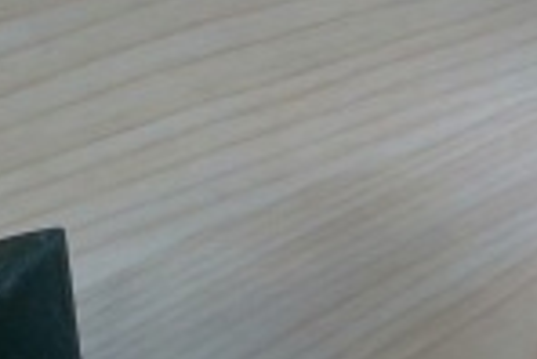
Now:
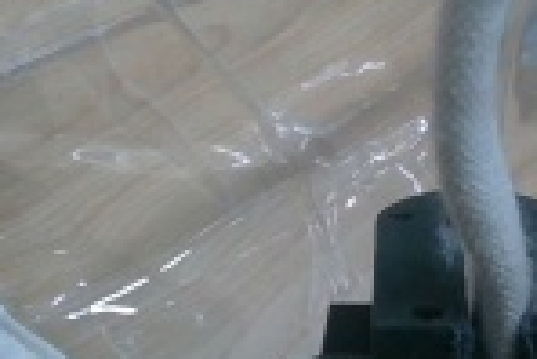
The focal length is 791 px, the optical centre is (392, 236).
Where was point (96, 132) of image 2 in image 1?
out of view
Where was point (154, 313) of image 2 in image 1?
out of view
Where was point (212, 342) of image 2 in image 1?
out of view
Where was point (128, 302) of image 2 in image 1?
out of view
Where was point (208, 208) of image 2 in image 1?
out of view
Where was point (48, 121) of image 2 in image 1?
out of view
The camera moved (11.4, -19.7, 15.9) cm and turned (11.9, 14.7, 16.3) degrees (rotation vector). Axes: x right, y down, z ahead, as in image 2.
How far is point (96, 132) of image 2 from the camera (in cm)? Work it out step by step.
Same point in image 1: out of view, so can't triangulate
Depth ≈ 22.1 cm
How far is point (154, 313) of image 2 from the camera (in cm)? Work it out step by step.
Same point in image 1: out of view, so can't triangulate
Depth ≈ 18.2 cm
